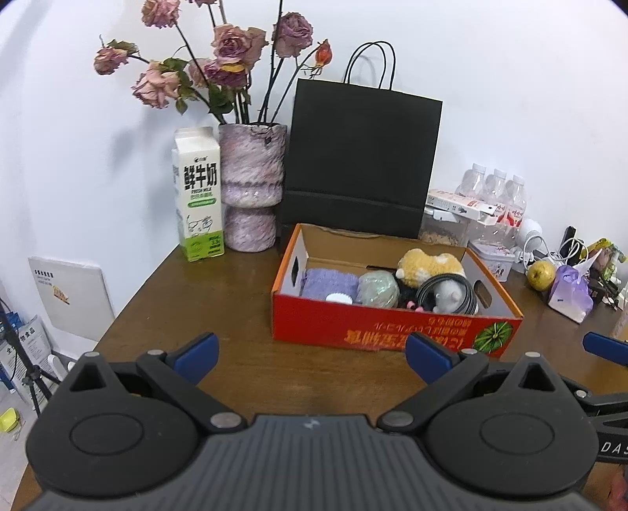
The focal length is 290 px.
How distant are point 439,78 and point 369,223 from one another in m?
0.354

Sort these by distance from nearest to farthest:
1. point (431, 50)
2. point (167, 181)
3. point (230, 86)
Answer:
point (230, 86) < point (431, 50) < point (167, 181)

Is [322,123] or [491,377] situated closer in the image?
[491,377]

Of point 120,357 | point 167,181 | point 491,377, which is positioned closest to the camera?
point 491,377

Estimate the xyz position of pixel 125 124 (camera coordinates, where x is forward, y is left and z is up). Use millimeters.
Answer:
(528, 440, 322)

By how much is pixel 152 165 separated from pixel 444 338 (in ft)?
2.191

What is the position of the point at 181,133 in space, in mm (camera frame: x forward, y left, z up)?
(419, 218, 214)

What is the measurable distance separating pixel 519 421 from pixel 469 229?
607mm

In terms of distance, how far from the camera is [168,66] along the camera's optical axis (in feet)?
1.041

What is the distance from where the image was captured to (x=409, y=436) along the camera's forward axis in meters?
0.054

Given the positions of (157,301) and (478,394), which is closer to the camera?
(478,394)

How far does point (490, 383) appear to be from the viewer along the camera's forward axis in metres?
0.080

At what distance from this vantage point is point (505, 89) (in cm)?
47.1

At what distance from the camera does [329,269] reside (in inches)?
18.78

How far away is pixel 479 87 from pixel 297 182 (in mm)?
459

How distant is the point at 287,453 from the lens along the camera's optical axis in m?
0.049

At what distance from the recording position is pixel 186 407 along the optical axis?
62mm

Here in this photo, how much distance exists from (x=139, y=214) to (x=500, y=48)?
95.2cm

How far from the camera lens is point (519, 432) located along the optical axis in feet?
0.146

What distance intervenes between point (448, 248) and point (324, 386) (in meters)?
0.357

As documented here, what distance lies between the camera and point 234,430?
0.184 ft

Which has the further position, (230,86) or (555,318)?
(555,318)

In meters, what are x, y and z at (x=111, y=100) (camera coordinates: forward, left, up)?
(0.498, 0.480, 0.385)
